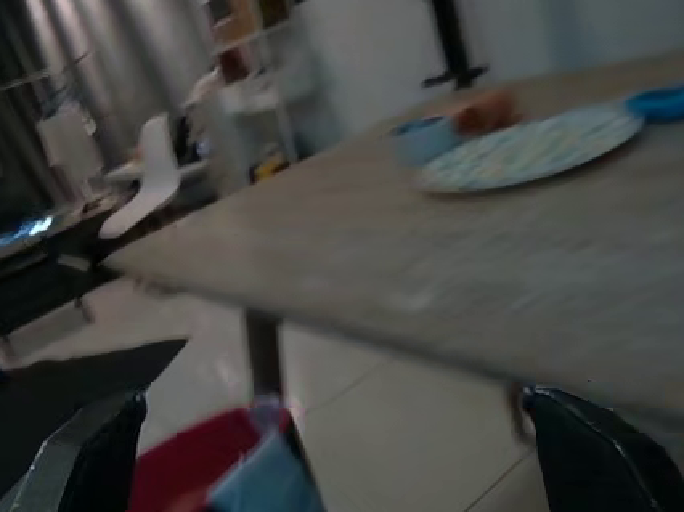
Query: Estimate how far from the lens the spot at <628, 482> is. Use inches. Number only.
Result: 3
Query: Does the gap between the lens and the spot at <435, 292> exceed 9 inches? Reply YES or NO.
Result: YES.
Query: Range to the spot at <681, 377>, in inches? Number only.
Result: 11
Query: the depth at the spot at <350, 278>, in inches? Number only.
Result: 19
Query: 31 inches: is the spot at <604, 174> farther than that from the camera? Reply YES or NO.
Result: NO.
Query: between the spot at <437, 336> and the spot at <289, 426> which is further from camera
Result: spot at <437, 336>
